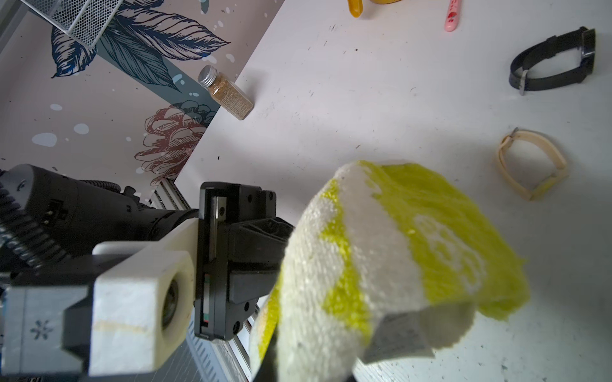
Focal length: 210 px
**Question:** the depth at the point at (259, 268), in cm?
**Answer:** 14.0 centimeters.

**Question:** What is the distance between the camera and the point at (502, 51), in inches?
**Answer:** 10.8 inches.

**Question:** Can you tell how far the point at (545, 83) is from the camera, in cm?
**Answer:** 23.1 centimeters.

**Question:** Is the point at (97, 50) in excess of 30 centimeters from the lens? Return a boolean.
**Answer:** True

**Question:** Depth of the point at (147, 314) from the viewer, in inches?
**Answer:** 2.8 inches.

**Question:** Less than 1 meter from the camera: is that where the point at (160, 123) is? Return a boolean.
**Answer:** True

